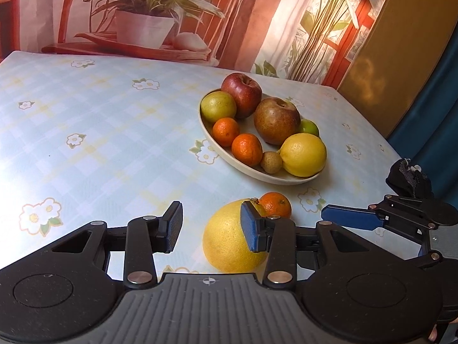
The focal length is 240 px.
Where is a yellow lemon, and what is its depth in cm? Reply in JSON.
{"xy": [303, 153], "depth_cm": 27.2}
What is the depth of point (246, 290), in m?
0.055
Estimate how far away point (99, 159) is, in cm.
23.7
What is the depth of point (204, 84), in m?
0.421
